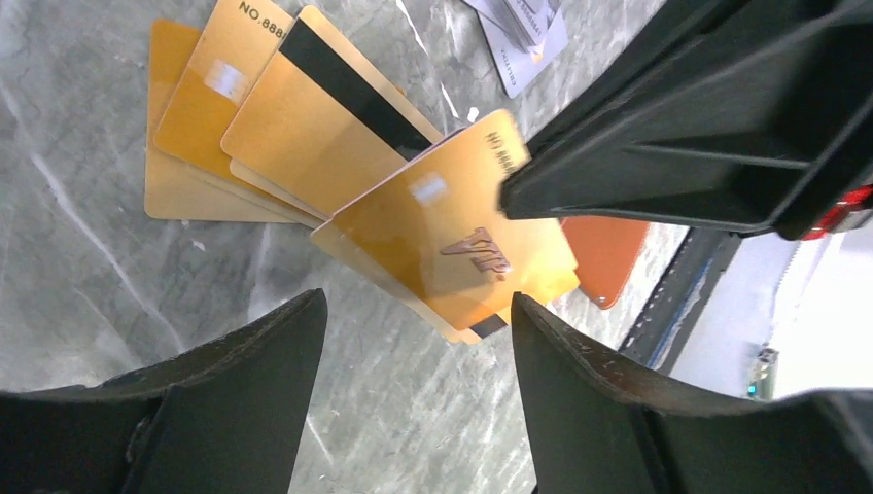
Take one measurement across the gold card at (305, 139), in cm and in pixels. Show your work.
Physical span ~ 5.8 cm
Edge pixels: (259, 185), (376, 69)
Apparent span = sqrt((376 - 259)**2 + (185 - 69)**2) = 165 px
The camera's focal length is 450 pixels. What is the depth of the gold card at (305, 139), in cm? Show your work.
Depth = focal length * physical span / apparent span = 450 * 5.8 / 165 = 15.8 cm
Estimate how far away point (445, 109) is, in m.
0.189
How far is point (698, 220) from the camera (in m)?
0.134
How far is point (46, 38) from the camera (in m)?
0.104
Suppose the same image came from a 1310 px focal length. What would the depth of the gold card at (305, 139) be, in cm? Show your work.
Depth = focal length * physical span / apparent span = 1310 * 5.8 / 165 = 46.0 cm
